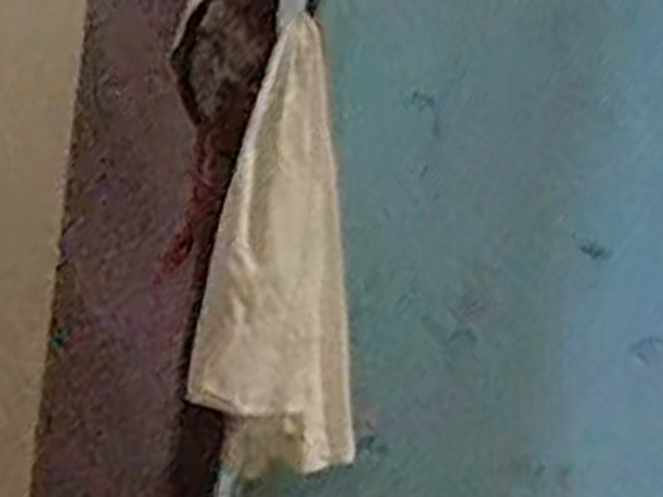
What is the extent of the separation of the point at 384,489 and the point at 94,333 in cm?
63.3

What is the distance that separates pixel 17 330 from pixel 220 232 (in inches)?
11.49

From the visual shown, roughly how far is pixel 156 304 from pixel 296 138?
0.154m

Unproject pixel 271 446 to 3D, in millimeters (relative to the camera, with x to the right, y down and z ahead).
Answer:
(-43, 142, 915)

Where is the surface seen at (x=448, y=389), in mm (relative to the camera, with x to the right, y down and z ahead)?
(132, 159, 1448)

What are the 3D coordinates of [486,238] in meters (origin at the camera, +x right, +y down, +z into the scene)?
(0.161, -0.010, 1.345)

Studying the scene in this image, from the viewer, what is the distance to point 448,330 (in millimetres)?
1433

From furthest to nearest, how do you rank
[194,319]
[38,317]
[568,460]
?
[568,460] → [194,319] → [38,317]

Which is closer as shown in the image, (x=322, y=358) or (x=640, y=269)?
(x=322, y=358)

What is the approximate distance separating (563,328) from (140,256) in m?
0.548

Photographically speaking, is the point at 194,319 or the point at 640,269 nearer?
the point at 194,319

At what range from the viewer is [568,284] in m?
1.301

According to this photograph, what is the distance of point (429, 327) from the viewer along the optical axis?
4.792ft

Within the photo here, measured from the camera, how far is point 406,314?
4.791 ft

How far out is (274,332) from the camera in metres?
0.884

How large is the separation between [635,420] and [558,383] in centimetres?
8.8

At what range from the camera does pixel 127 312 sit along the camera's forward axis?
918 millimetres

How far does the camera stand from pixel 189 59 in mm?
945

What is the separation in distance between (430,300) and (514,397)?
0.465ft

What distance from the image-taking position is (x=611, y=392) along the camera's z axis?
4.209 feet

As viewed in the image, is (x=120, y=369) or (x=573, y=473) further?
(x=573, y=473)

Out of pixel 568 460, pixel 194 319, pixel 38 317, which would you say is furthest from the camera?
pixel 568 460

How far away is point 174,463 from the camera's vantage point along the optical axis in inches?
35.84
